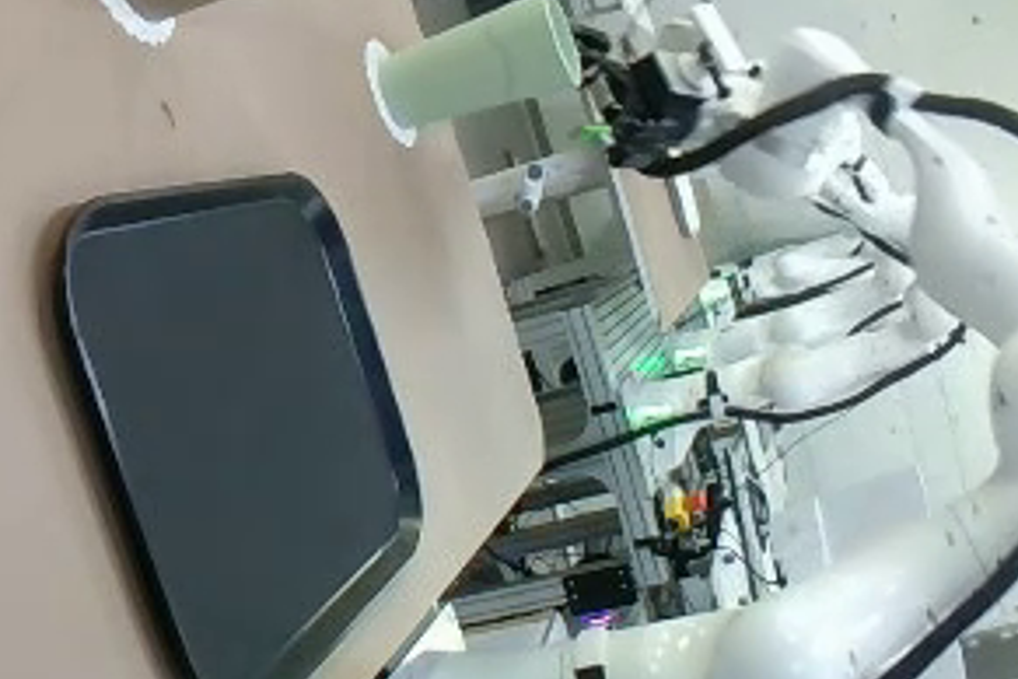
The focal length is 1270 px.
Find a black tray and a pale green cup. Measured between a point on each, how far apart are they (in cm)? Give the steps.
Black tray: pixel (211, 302), depth ≈ 67.6 cm
Pale green cup: pixel (505, 57), depth ≈ 99.9 cm
Offset across the image ≈ 31.7 cm
Depth offset = 99.9 − 67.6 = 32.3 cm
Distance = √(offset across the image² + depth offset²) = √(31.7² + 32.3²) = 45.3 cm
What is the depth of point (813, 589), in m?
1.004
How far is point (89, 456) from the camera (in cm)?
54.9
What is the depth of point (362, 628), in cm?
75.9
